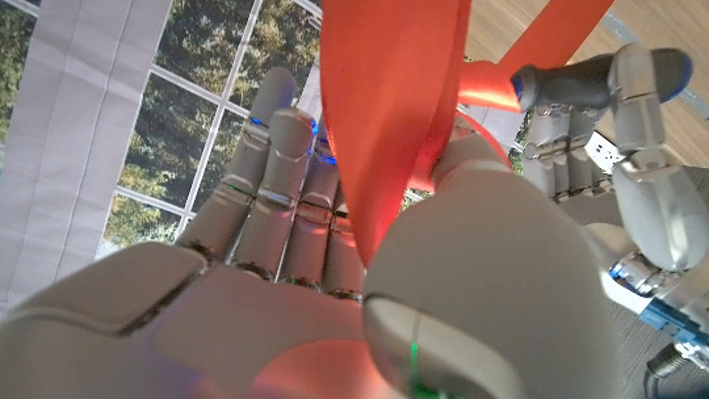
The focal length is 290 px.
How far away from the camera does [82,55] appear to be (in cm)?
44.3

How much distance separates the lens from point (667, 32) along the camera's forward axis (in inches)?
13.92

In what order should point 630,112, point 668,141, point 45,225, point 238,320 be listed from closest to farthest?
point 238,320
point 630,112
point 45,225
point 668,141

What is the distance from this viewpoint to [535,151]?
0.26 metres

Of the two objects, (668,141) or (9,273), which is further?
(668,141)

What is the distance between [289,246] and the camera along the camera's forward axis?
0.359 feet

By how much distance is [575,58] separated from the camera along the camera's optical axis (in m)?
0.47

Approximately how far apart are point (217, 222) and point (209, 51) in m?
0.49

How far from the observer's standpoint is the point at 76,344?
1.81 inches

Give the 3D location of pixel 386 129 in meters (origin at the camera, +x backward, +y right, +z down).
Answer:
(-0.091, 0.010, -0.020)

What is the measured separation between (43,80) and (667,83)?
72.3 centimetres

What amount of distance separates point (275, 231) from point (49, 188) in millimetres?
599

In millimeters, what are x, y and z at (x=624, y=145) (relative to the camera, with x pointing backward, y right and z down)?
(-185, 163, -30)

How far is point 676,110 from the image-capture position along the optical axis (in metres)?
0.48

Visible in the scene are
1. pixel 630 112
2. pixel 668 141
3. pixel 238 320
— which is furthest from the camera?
pixel 668 141

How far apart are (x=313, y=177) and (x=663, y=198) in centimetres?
19.9

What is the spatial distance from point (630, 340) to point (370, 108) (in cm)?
197.1

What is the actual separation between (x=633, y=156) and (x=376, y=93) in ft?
0.60

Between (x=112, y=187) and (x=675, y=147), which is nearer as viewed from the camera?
(x=112, y=187)

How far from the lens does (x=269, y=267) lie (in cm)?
10.0

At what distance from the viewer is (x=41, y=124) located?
44.5cm

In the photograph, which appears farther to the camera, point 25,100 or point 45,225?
point 45,225

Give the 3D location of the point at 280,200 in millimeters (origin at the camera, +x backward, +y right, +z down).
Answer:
(-109, -28, 0)
